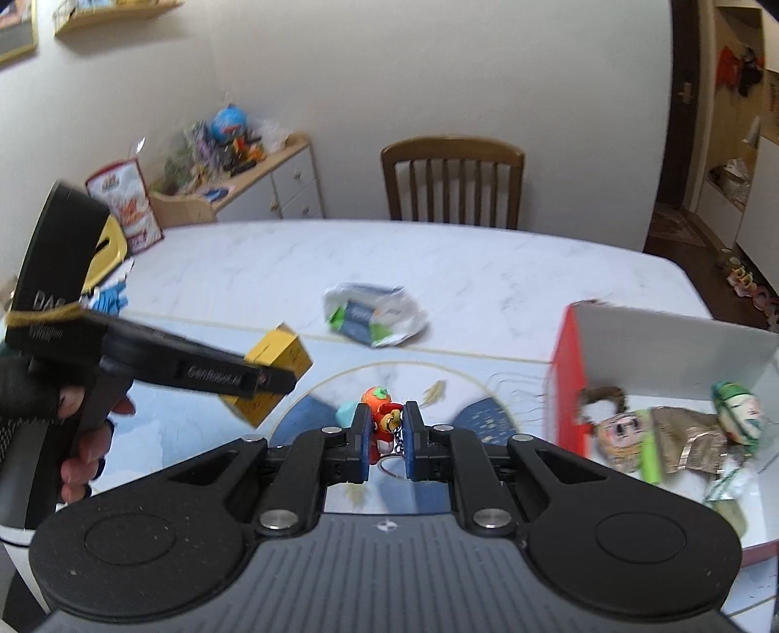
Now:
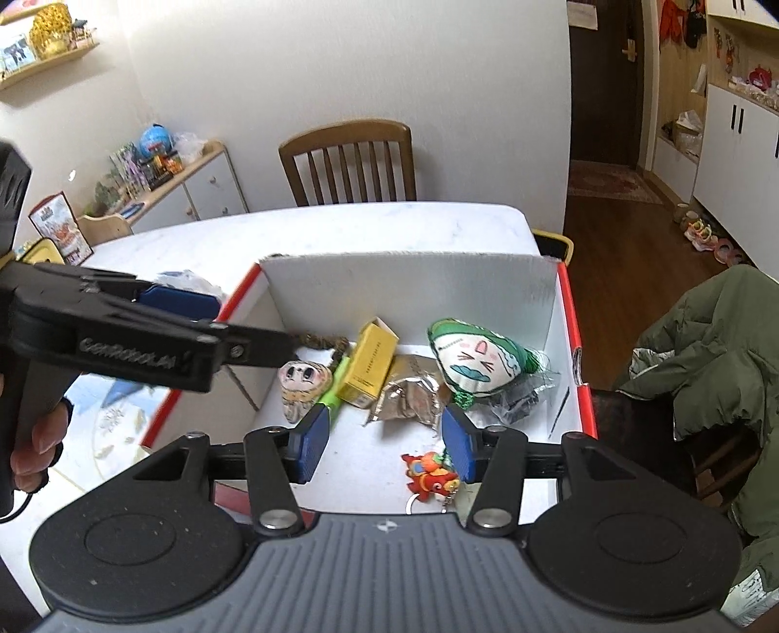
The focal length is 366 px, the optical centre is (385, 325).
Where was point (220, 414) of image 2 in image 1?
hidden
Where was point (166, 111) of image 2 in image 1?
[245, 92]
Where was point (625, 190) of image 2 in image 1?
[672, 230]
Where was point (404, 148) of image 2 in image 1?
[515, 173]
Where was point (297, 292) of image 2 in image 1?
[593, 343]
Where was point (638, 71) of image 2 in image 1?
[692, 114]
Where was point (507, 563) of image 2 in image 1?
on the gripper
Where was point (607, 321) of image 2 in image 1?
hidden
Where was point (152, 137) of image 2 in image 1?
[228, 118]
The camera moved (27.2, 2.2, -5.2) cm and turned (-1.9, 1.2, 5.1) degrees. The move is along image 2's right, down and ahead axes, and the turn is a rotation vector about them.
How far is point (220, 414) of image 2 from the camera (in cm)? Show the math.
Same point in image 1: hidden, so can't triangulate
Depth by eye ≈ 28.3 cm
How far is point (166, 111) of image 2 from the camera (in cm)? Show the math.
Same point in image 1: (245, 92)
Lens distortion: too large to triangulate
Depth by eye ≈ 111.4 cm
